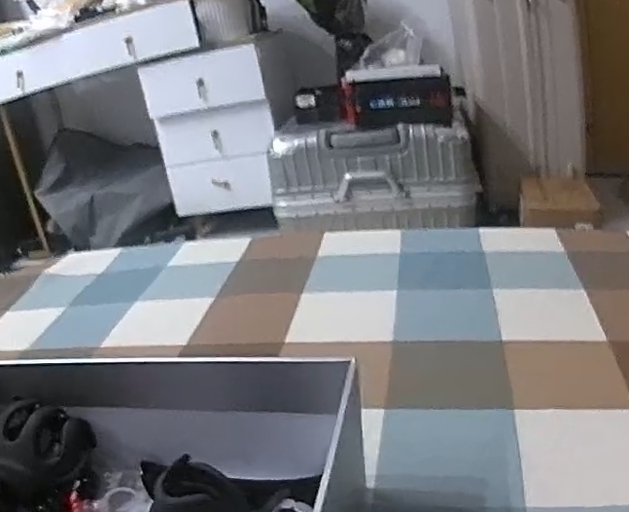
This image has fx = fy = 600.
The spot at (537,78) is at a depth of fifty-five inches.
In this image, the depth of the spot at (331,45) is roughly seventy-four inches.
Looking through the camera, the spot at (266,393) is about nine inches away.
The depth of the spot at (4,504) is nine inches.
